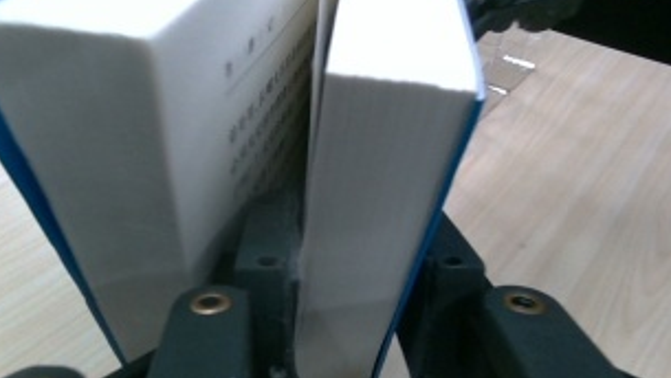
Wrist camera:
Operator: Of the spot at (x=199, y=174) and the spot at (x=460, y=203), which one is farther from the camera?
Robot: spot at (x=460, y=203)
Operator: I want to know how far the book @ (x=192, y=99) is from the camera. Give it in cm. Round it.
Robot: 7
Operator: Find the distance between the spot at (x=460, y=203) and the book @ (x=192, y=99). Give it in cm. Round it.
Robot: 35
Operator: Find the distance between the spot at (x=504, y=75) and the camera. Give it in cm. Round it.
Robot: 56
Operator: Give me the range from the camera to the spot at (x=29, y=69). Give it in cm. Round it.
Robot: 6
Operator: Farther one, the spot at (x=529, y=229) or the spot at (x=663, y=141)?
Robot: spot at (x=663, y=141)
